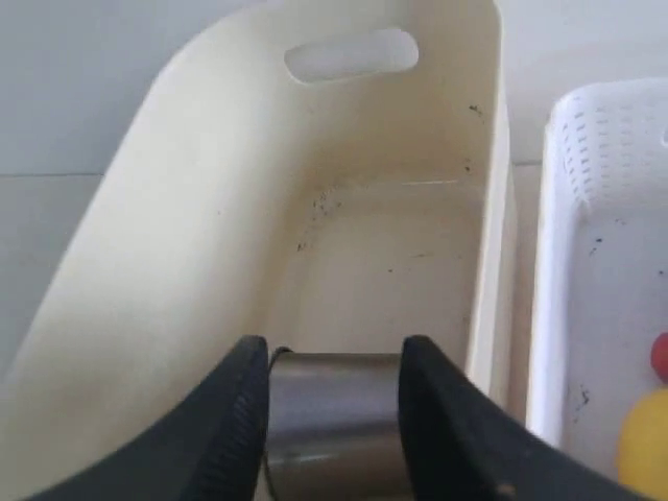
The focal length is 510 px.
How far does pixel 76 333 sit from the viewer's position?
228mm

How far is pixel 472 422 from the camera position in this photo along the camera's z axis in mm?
80

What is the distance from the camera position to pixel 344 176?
0.363 metres

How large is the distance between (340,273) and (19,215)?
0.394 meters

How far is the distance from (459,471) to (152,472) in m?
0.042

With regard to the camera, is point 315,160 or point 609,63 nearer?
point 609,63

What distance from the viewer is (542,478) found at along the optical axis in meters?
0.065

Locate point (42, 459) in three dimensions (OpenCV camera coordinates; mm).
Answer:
(-110, 87, 196)

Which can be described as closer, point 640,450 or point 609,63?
point 640,450

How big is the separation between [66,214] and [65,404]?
1.114ft

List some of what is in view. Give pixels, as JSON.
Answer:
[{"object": "steel cup", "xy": [334, 419]}]

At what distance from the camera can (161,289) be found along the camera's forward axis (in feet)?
0.888

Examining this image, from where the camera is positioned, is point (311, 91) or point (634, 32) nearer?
point (634, 32)

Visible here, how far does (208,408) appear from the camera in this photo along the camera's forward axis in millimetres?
84

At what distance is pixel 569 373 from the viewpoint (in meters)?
0.250

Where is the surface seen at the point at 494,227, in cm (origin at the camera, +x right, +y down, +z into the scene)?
(5.2, -0.1, 16.4)

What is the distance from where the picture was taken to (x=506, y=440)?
0.246ft

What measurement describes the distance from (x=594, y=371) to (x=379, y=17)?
0.649 ft
